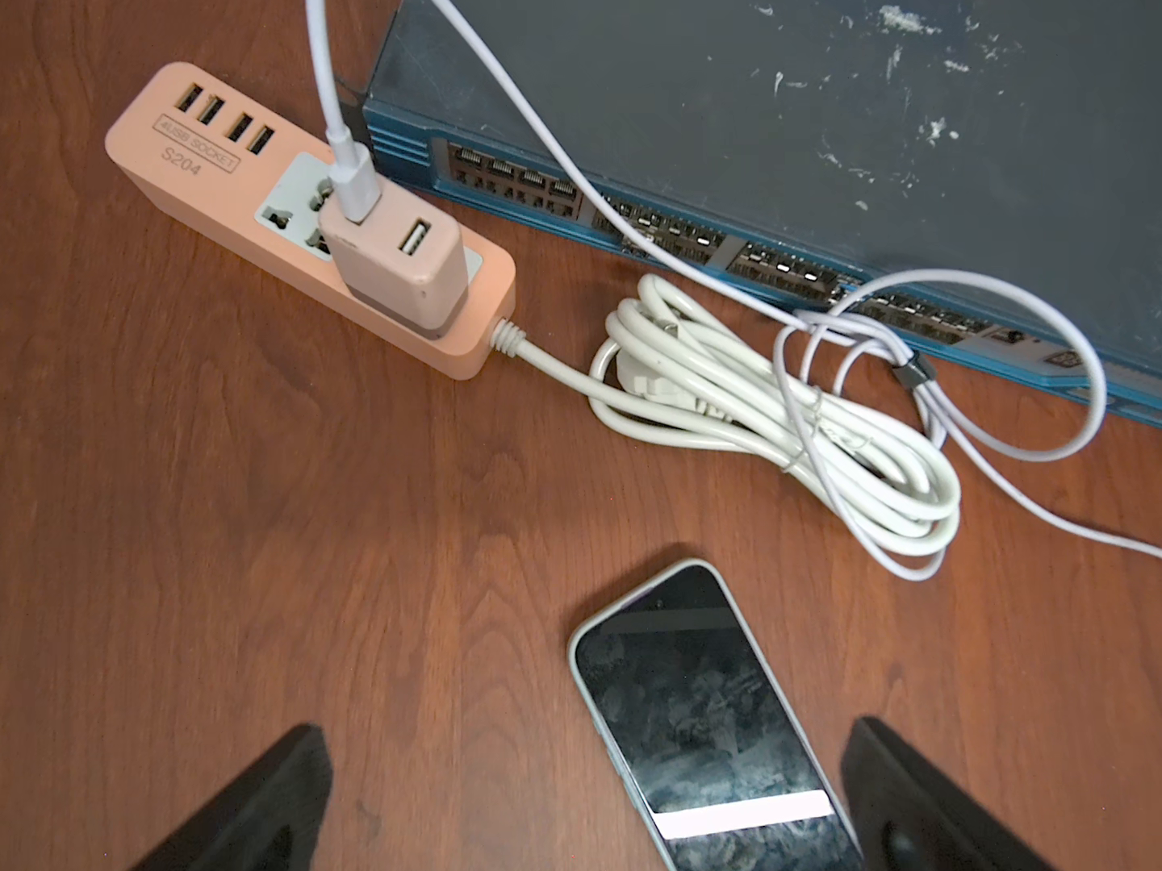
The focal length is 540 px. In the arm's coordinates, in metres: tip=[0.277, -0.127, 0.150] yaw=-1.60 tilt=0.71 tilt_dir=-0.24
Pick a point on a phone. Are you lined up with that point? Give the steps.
Phone: pixel (729, 790)
Spot straight below the gripper: (538, 629)
Gap right in the image: about 0.078 m
Gap up in the image: about -0.060 m
Image right, in the arm's axes = (cos(yaw), sin(yaw)) = (cos(-1.60), sin(-1.60)) = (-0.029, -1.000)
Image up, in the arm's axes = (-sin(yaw), cos(yaw)) = (1.000, -0.029)
Move = gap right * image right + gap up * image up = 0.078 * (-0.029, -1.000) + (-0.060) * (1.000, -0.029) = (-0.062, -0.076) m
Goal = tip + move = (0.277, -0.127) + (-0.062, -0.076) = (0.215, -0.203) m
Distance to move = sqrt((-0.062)^2 + (-0.076)^2) = 0.098 m
Lined up (within 0.02 m)? 0.098 >= 0.02, so no
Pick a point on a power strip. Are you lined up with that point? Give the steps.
Power strip: pixel (223, 165)
Spot straight below the gripper: (538, 629)
Gap right in the image: about -0.127 m
Gap up in the image: about 0.168 m
Image right, in the arm's axes = (cos(yaw), sin(yaw)) = (cos(-1.60), sin(-1.60)) = (-0.029, -1.000)
Image up, in the arm's axes = (-sin(yaw), cos(yaw)) = (1.000, -0.029)
Move = gap right * image right + gap up * image up = -0.127 * (-0.029, -1.000) + 0.168 * (1.000, -0.029) = (0.172, 0.122) m
Goal = tip + move = (0.277, -0.127) + (0.172, 0.122) = (0.449, -0.005) m
Distance to move = sqrt(0.172^2 + 0.122^2) = 0.211 m
Lined up (within 0.02 m)? 0.211 >= 0.02, so no
